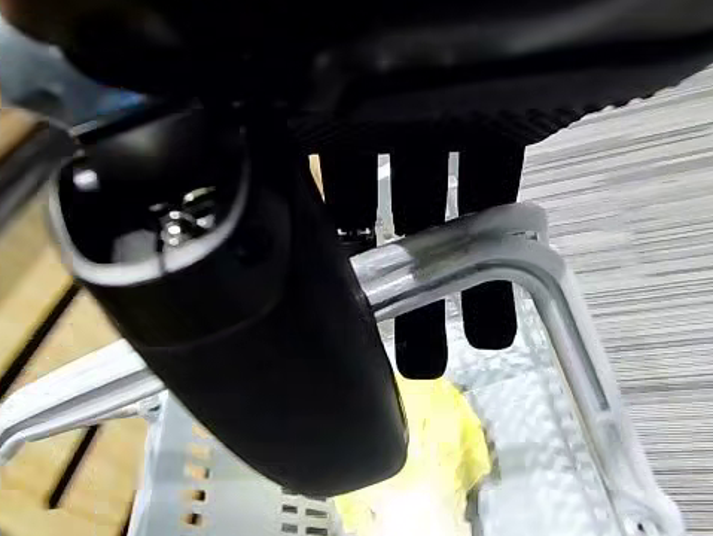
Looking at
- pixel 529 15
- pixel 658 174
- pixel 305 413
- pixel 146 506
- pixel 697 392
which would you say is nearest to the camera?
pixel 529 15

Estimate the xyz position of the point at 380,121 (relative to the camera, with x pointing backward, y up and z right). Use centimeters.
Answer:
(-6.8, 2.2, 0.4)

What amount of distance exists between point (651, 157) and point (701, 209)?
0.20 meters

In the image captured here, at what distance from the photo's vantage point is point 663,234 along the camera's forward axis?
0.77 metres

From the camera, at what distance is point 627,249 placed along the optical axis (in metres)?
0.78

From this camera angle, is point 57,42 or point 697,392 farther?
point 697,392

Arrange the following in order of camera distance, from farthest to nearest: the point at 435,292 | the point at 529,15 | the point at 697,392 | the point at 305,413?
1. the point at 697,392
2. the point at 435,292
3. the point at 305,413
4. the point at 529,15

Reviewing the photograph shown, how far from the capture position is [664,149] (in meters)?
0.92

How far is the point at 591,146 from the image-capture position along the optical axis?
3.387ft

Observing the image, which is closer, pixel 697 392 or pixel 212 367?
pixel 212 367

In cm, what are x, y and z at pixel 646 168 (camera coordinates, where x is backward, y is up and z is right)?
(-90.3, 20.3, 59.6)

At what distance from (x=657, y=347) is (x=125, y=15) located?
0.75 m

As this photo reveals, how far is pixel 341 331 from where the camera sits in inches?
2.57

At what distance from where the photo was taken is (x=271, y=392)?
2.57 inches

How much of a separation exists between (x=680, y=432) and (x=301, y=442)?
649 mm

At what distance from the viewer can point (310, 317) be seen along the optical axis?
6.1 cm

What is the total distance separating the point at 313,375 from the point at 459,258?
0.173 feet

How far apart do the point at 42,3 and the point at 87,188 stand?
22mm

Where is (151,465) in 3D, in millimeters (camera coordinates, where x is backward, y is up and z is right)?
(-263, -115, -119)

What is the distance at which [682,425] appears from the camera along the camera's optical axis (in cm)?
54.3

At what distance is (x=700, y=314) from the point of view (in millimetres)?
636

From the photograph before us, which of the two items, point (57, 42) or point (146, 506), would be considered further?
point (146, 506)
